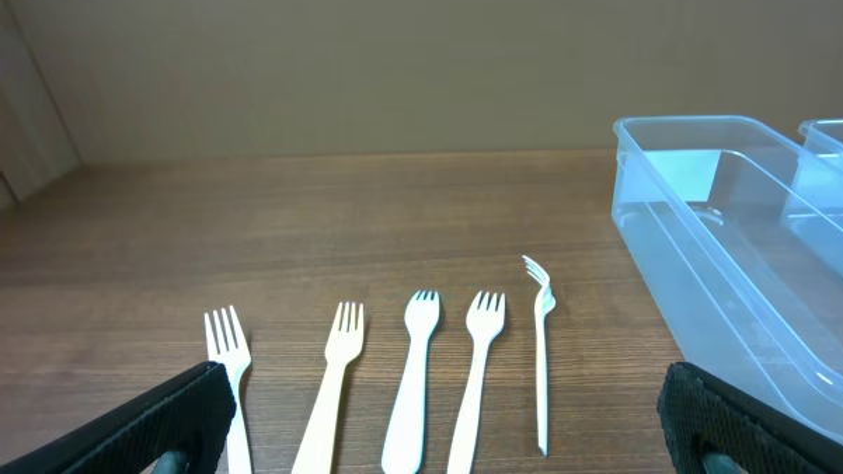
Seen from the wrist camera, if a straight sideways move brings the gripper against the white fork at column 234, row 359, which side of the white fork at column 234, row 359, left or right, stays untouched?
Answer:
left
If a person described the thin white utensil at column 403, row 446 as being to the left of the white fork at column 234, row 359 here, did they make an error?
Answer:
yes
